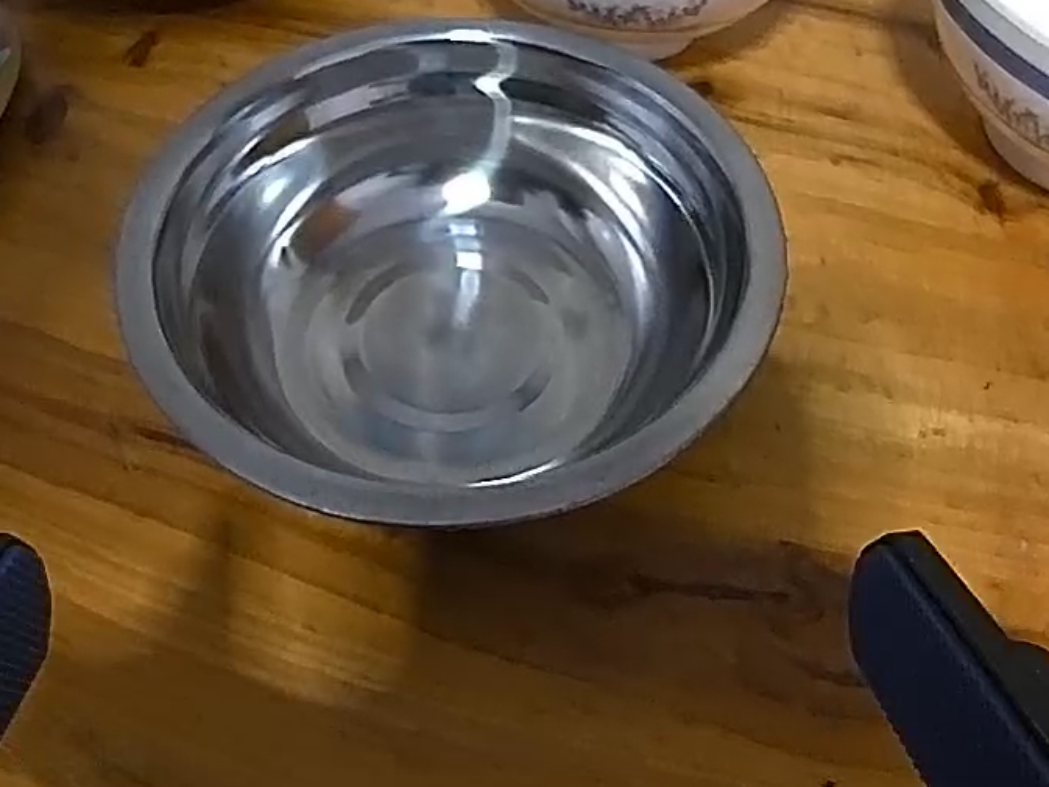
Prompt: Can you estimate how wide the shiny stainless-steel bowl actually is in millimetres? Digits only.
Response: 126

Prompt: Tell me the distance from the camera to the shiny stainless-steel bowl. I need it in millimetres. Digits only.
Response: 220

